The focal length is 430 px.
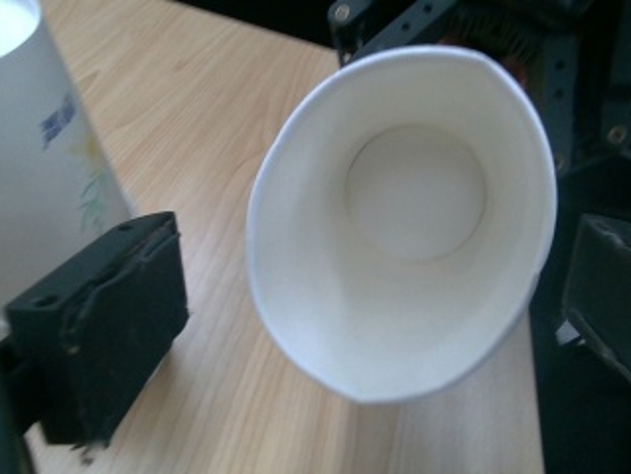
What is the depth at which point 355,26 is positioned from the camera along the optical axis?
0.490 feet

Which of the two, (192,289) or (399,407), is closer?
(399,407)

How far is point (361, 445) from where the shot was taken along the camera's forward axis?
0.224m

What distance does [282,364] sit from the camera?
9.65 inches

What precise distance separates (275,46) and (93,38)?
0.172 m

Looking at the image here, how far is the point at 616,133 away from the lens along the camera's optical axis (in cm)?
13.2

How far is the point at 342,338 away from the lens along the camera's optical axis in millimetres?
113

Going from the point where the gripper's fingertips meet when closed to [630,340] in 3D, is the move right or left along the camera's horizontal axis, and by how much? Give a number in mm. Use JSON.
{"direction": "right", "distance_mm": 37}

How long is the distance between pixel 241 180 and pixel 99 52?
199mm

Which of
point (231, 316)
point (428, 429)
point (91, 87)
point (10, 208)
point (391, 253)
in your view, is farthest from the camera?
point (91, 87)

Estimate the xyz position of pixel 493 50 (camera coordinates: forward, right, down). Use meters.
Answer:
(0.155, 0.067, -0.070)

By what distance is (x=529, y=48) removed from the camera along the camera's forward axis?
0.146 metres

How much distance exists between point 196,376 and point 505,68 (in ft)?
0.687

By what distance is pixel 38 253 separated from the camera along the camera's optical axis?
124 mm

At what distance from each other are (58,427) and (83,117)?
9.3cm

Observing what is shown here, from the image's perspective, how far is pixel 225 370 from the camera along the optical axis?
9.39 inches

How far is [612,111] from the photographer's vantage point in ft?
0.432

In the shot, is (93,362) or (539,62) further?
(539,62)

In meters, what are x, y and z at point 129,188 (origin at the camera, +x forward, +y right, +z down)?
(0.307, -0.129, -0.034)

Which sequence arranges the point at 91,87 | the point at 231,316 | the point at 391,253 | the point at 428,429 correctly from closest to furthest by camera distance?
the point at 391,253 < the point at 428,429 < the point at 231,316 < the point at 91,87

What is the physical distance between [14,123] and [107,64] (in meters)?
0.333

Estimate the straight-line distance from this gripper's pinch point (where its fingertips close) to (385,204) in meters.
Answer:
0.028

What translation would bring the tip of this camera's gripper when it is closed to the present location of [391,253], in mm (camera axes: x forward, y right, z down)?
(28, 6, -1)

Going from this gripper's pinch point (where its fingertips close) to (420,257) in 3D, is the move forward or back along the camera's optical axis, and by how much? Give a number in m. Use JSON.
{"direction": "forward", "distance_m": 0.026}

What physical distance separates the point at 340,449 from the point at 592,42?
0.212m

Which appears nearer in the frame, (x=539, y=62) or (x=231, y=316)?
(x=539, y=62)

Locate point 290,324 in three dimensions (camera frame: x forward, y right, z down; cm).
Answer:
(10.7, -0.6, 2.2)
